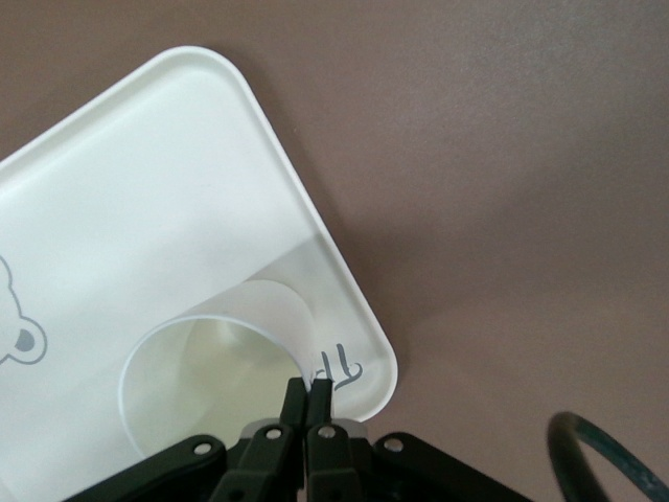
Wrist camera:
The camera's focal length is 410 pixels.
> Say how far the printed lettering seen at (340,366) is from the surface at (260,168). (Unit: millimetres) No need to be exact. Leave out the unit.
118
> Next: the printed lettering seen at (340,366) or the surface at (213,486), which is closer to the camera?
surface at (213,486)
> Determine whether the surface at (30,366) is positioned at a distance of less than 100 millimetres from the camera. True or false?
false
> how far away is the surface at (47,404) from the camera in this shot
(Unit: millimetres) No need to be exact. Leave out the unit.
252
> Is it the case that the surface at (235,297) is closer to the camera than the surface at (260,168)? True or false?
true
> depth from camera for the surface at (461,81)
(Unit: millimetres) No need to be exact. Leave out the unit.
200
> From this vantage point, how far off is the surface at (493,442) (millimetres)? No need to be exact. Leave out the unit.
235
